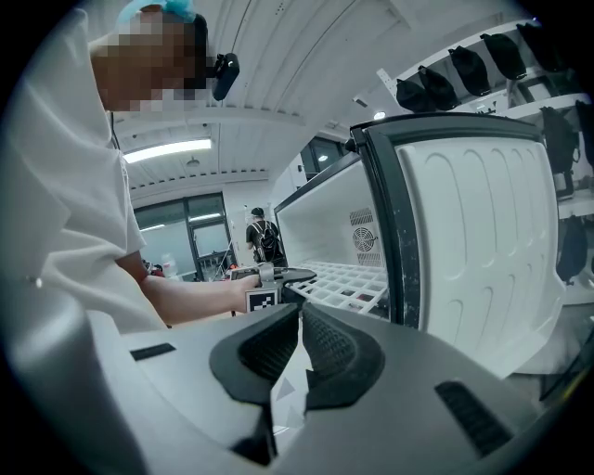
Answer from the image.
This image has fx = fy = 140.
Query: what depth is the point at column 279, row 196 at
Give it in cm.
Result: 356.1 centimeters
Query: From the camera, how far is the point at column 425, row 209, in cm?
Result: 11.3 centimeters
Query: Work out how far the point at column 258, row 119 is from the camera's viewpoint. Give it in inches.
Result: 59.0 inches
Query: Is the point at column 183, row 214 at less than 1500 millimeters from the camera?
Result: no
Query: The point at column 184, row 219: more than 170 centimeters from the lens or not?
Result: yes
